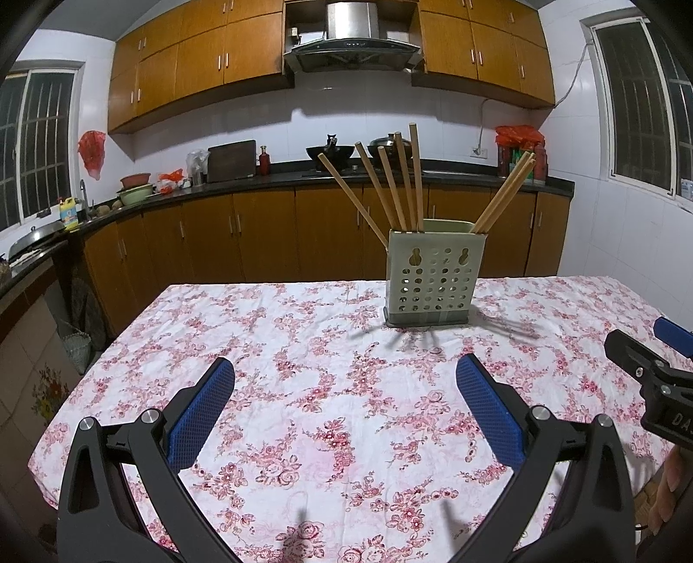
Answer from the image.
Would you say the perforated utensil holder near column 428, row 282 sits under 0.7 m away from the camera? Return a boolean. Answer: True
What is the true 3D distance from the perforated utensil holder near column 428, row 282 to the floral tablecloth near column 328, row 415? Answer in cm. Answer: 21.5 cm.
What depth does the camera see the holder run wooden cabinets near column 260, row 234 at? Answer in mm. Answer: 1525 mm.
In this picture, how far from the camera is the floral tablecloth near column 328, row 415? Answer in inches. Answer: 9.6 in.
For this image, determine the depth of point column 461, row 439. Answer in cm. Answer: 20.6 cm.
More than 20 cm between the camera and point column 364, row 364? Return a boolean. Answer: True
